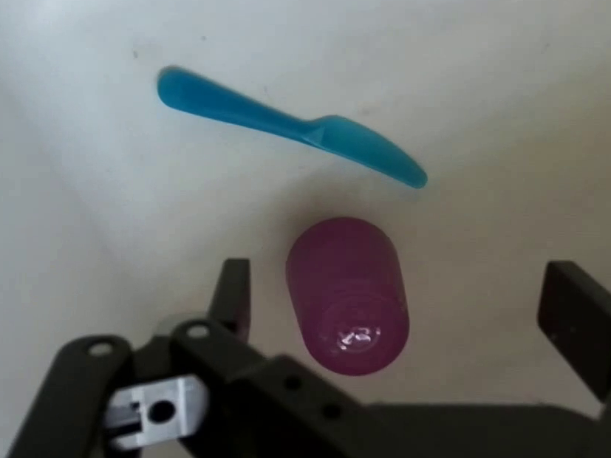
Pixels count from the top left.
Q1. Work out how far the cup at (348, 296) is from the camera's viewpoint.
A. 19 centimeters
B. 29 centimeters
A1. B.

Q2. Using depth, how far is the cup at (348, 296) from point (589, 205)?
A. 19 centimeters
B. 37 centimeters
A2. A.

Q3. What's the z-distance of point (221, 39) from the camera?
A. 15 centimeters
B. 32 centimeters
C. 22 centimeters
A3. B.

